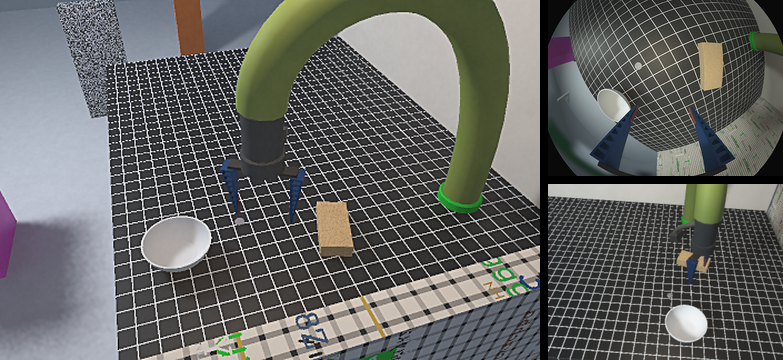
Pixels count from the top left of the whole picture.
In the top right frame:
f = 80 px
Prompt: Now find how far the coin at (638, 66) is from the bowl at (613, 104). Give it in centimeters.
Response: 17.0 cm

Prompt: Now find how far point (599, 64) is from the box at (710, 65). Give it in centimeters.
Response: 32.4 cm

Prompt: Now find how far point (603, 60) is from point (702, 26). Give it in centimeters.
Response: 30.1 cm

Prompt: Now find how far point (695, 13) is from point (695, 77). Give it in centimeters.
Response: 18.8 cm

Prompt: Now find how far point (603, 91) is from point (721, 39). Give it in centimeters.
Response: 38.4 cm

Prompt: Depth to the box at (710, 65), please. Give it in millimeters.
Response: 161 mm

